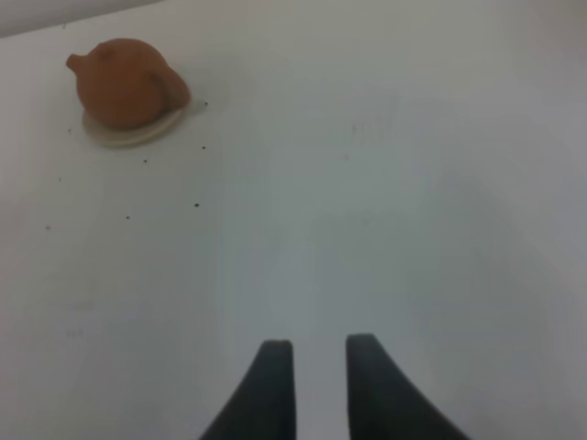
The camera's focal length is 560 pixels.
Counting only the direction the gripper points, the brown teapot located at (127,82) is ahead of the jaw tips by 41.8 centimeters.
I need to move sideways to line up with the brown teapot located at (127,82), and the move is 14.1 centimeters to the left.
